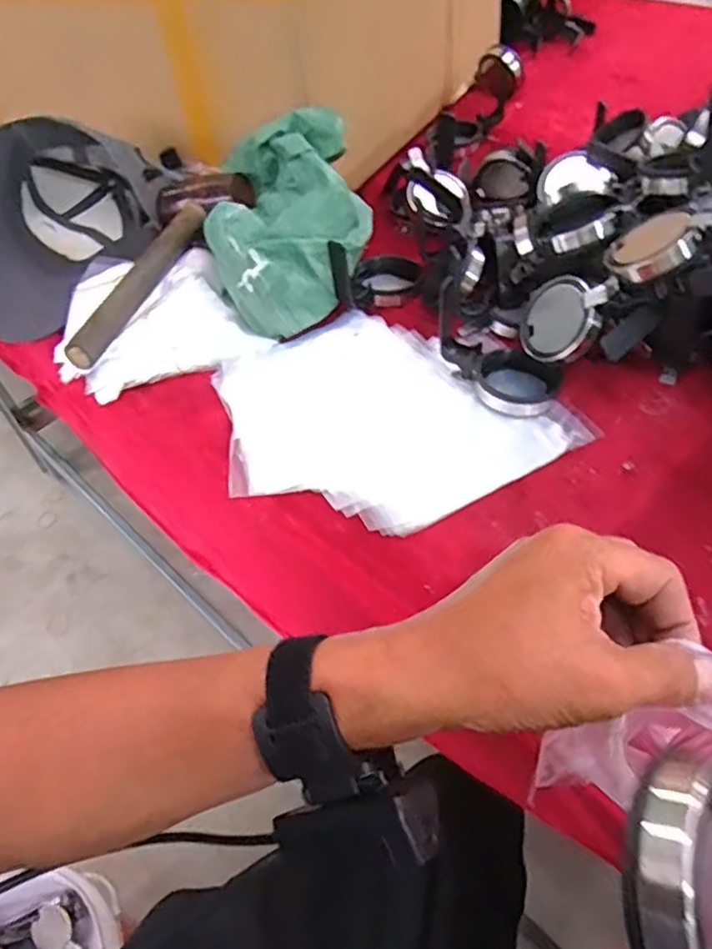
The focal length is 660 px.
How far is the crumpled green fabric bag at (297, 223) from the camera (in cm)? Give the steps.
Endpoints: (289, 112), (287, 340)
Real size ~ 21.8 cm
Size in the image = sqrt((289 - 287)**2 + (340 - 112)**2) = 228 px
Depth = focal length * real size / size in the image = 660 * 21.8 / 228 = 63.1 cm
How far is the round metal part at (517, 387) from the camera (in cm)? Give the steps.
Endpoints: (473, 380), (562, 380)
Real size ~ 7.5 cm
Size in the image = 562 - 473 = 89 px
Depth = focal length * real size / size in the image = 660 * 7.5 / 89 = 55.6 cm
